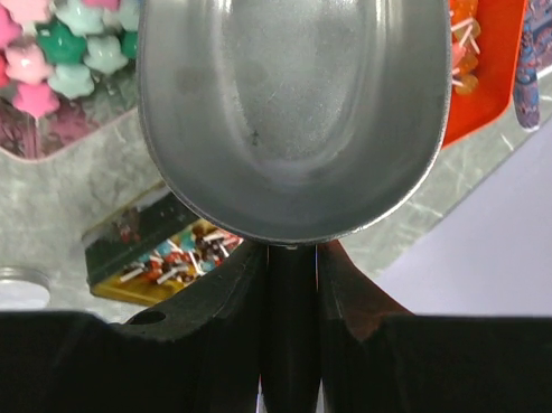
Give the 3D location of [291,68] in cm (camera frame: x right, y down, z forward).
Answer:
(0.5, -4.2, 13.1)

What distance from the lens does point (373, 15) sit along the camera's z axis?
12.5cm

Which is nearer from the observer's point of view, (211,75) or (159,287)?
(211,75)

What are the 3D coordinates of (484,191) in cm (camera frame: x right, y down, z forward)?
(32.1, -2.2, 65.6)

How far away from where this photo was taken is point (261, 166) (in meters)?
0.134

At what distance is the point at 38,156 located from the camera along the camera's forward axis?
0.262 meters

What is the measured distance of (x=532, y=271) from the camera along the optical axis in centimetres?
59.4

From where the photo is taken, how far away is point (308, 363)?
4.37 inches

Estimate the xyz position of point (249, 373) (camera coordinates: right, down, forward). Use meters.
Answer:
(-0.005, 0.033, 0.091)

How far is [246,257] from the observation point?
0.372 feet

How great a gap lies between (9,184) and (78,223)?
0.239ft

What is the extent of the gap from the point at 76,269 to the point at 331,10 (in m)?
0.404

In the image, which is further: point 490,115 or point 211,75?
point 490,115

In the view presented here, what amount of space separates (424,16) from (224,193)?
0.074 meters

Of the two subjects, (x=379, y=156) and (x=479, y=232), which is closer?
(x=379, y=156)

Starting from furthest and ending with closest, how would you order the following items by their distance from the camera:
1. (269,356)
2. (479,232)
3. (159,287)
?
1. (479,232)
2. (159,287)
3. (269,356)

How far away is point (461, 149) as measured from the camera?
20.96 inches

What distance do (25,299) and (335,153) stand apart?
413 millimetres

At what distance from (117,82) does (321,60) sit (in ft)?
0.600

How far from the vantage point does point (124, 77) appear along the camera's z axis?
0.271 meters

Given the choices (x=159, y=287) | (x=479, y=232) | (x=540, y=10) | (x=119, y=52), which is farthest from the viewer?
(x=479, y=232)

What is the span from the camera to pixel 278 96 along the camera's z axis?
5.22 inches

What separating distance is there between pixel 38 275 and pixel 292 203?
0.384 meters
